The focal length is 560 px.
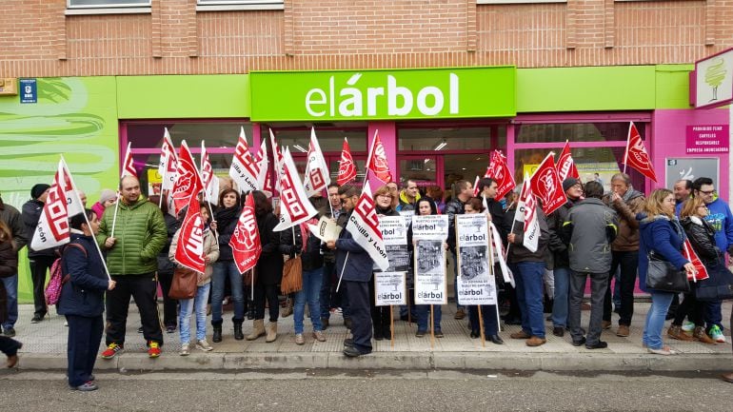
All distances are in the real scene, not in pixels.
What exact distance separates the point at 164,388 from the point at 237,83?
588 centimetres

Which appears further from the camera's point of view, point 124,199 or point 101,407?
point 124,199

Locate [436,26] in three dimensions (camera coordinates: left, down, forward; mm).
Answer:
(-1251, -3217, 9961)

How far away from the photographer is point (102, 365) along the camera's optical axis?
652 cm

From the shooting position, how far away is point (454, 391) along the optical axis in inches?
220

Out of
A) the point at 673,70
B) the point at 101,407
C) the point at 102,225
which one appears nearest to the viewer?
the point at 101,407

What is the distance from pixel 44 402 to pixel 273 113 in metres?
5.91

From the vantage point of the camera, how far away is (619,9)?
9859 millimetres

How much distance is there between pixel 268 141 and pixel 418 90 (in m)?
2.98

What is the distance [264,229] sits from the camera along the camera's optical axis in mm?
7070

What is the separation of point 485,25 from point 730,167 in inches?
194

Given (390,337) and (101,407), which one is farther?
(390,337)

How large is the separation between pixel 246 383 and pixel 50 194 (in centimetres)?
280

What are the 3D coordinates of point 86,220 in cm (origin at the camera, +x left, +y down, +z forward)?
(283, 14, 562)

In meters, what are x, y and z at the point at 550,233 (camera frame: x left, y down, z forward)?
(-2.40, 0.36, 7.26)

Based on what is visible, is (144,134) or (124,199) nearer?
(124,199)

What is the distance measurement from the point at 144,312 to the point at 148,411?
5.55 feet

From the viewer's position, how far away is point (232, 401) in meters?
5.38

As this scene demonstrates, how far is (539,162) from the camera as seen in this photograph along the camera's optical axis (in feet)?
33.6

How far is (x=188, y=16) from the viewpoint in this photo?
32.6 feet

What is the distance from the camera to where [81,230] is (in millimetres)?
5664

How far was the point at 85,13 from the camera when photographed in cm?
1007

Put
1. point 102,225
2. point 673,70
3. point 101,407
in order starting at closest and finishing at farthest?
point 101,407 → point 102,225 → point 673,70
